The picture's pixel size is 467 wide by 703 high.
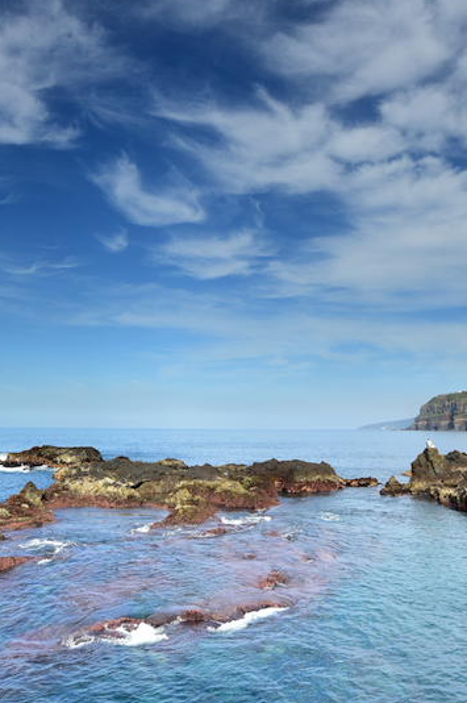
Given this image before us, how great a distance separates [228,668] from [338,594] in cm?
1208

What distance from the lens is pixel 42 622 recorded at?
91.8 ft

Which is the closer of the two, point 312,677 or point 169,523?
point 312,677

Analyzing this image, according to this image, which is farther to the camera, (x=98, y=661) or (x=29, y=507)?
(x=29, y=507)

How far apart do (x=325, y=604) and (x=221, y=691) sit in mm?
11547

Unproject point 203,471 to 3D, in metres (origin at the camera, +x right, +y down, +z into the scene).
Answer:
(-3.95, 16.39, 76.34)

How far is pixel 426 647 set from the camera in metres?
25.8

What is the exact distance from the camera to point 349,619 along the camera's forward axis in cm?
2928

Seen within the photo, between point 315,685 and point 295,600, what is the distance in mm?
10257

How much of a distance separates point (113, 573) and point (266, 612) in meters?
11.3

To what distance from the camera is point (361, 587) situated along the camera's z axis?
115ft

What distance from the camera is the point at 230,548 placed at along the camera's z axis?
4401 cm

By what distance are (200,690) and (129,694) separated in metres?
2.58

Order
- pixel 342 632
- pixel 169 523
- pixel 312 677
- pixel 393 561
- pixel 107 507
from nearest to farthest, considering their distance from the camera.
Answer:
1. pixel 312 677
2. pixel 342 632
3. pixel 393 561
4. pixel 169 523
5. pixel 107 507

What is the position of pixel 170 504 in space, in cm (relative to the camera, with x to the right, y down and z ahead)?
(-703, 1749, 6448)

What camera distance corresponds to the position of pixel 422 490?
258 feet

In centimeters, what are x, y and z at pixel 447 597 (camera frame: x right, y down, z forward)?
(1264, 1452, 3370)

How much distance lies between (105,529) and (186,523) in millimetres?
7464

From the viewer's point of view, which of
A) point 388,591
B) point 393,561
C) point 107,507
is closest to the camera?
point 388,591

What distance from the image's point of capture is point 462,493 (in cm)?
6891

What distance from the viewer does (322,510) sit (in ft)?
213

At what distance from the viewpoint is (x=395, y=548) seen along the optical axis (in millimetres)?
46650

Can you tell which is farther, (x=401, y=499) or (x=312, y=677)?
(x=401, y=499)
